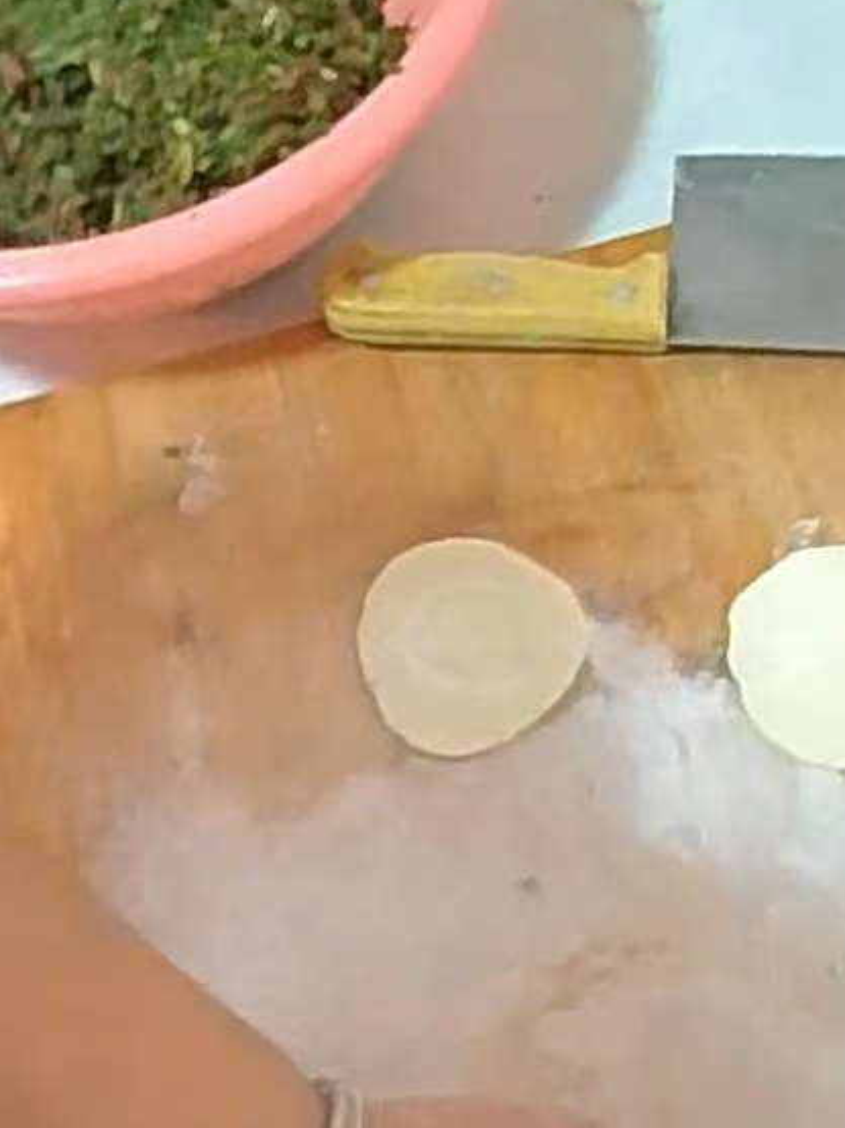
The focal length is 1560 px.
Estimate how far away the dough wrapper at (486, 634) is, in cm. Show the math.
Edges: (356, 644), (589, 644)
Real size ≈ 6.9 cm
Size in pixels = 589 − 356 = 233 px
Depth = focal length × real size / size in pixels = 1560 × 6.9 / 233 = 46.2 cm
